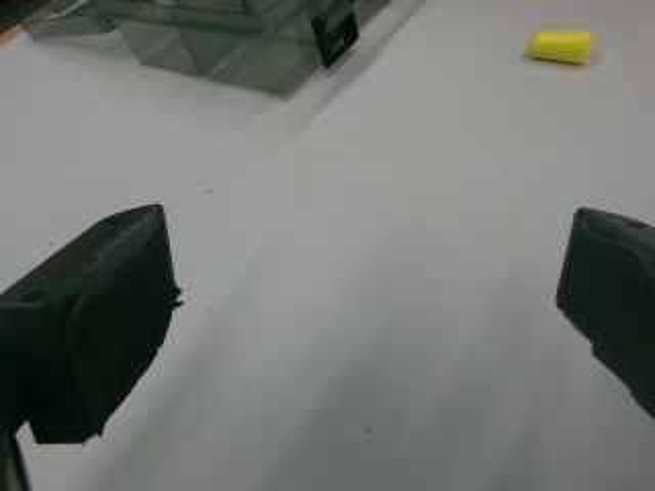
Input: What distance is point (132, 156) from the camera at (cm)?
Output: 22.0 centimetres
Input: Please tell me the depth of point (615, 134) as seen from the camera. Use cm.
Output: 15.9 centimetres
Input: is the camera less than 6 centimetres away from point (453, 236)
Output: no
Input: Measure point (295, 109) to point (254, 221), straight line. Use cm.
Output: 7.0 centimetres
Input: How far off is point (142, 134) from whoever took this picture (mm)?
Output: 232 millimetres
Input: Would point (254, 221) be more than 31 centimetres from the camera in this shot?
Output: no
